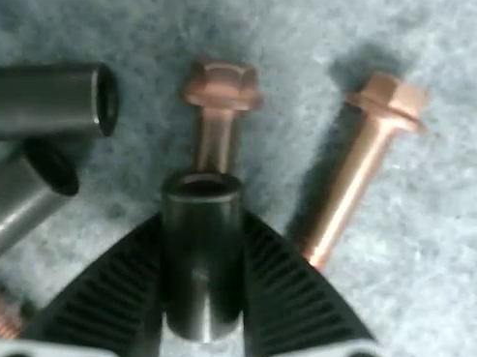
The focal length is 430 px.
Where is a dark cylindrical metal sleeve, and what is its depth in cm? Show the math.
Location: (14, 103)
Endpoints: (31, 66), (34, 135)
Apparent size = √((34 − 31)² + (135 − 66)²) = 69 px
Actual size ≈ 1.6 cm
Distance from the camera = focal length × actual size / apparent size = 430 × 1.6 / 69 = 10.0 cm
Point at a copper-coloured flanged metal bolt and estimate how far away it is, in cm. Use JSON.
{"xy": [392, 104], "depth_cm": 9.9}
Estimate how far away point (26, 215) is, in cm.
10.2
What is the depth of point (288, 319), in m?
0.084
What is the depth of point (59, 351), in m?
0.071
